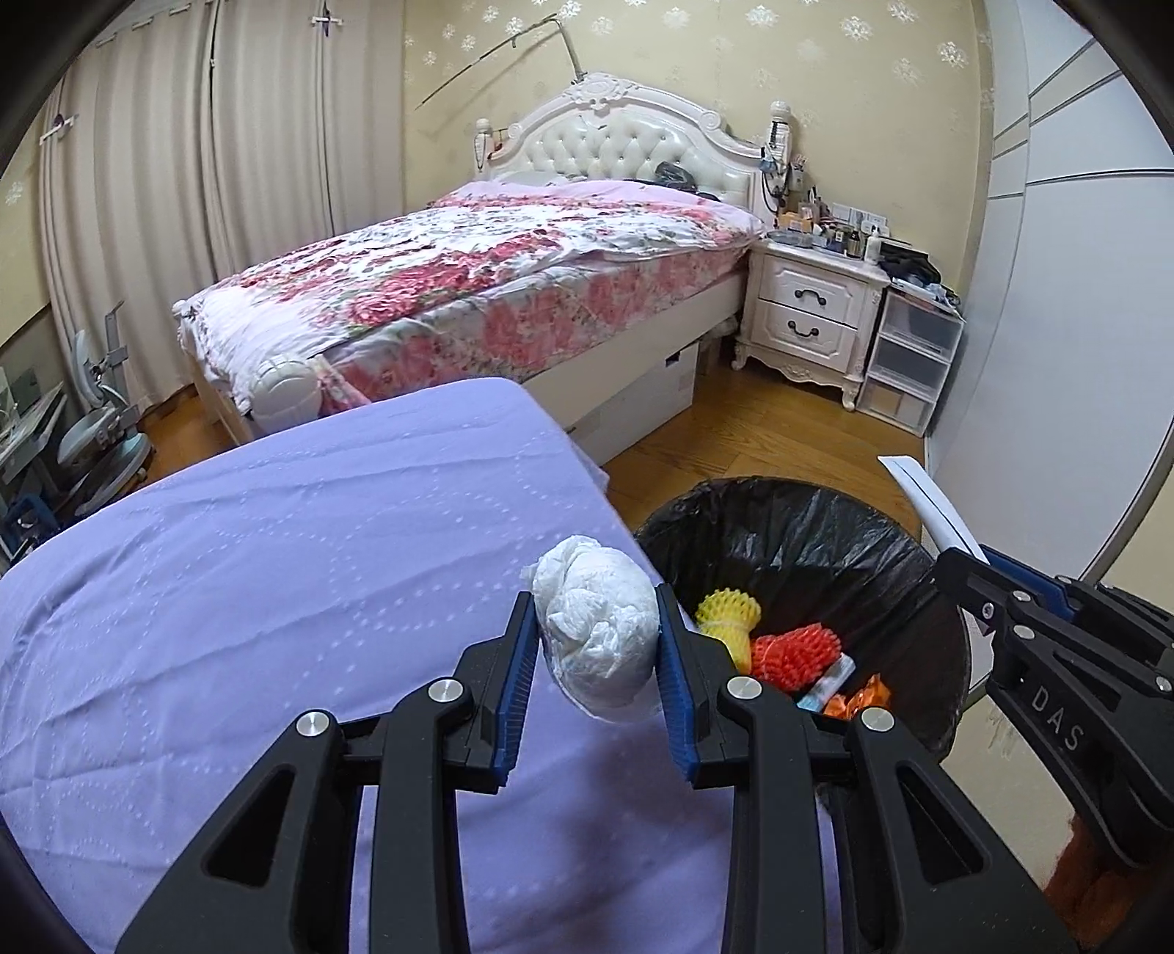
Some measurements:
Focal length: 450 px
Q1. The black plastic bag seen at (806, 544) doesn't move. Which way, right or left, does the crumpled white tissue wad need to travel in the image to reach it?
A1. right

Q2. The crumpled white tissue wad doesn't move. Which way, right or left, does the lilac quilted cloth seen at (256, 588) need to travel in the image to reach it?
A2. right

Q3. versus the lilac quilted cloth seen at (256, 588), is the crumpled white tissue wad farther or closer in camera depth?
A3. closer

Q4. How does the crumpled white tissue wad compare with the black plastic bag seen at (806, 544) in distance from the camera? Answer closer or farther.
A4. closer

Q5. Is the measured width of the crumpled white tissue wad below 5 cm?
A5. yes

